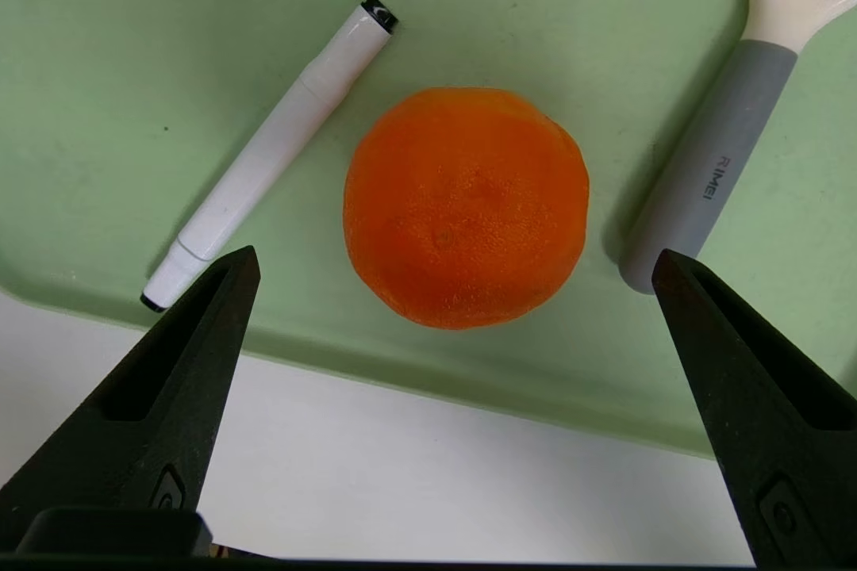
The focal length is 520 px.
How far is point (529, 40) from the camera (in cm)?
17.4
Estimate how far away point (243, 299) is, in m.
0.109
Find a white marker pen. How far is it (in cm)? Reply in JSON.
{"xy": [319, 90], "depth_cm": 17.4}
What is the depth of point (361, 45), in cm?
16.9
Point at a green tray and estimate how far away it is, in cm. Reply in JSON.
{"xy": [104, 97], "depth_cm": 20.0}
